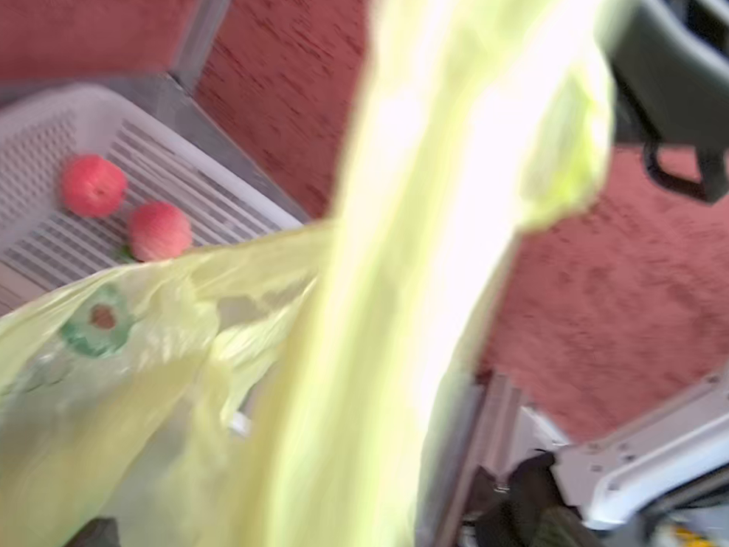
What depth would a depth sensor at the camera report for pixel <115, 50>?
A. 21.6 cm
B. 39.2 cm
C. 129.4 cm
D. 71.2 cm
D.
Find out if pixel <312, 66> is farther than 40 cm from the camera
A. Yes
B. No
A.
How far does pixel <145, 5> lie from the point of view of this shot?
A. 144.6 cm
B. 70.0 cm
B.
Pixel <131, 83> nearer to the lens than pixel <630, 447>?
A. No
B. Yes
A.
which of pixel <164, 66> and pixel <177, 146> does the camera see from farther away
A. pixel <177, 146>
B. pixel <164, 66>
B.
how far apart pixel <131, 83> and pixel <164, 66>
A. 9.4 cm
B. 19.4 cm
A.
